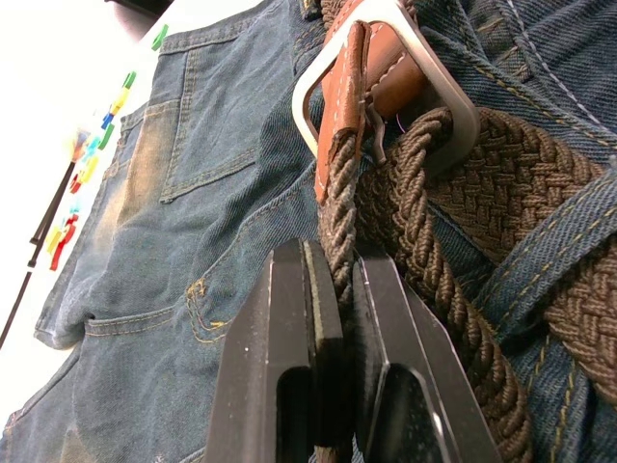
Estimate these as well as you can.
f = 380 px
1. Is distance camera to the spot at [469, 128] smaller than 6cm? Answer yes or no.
no
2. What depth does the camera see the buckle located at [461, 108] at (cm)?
9.2cm
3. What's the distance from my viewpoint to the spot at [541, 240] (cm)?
8.2cm
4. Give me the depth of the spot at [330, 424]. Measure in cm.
6.6cm
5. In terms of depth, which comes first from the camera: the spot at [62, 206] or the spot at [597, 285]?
the spot at [597, 285]
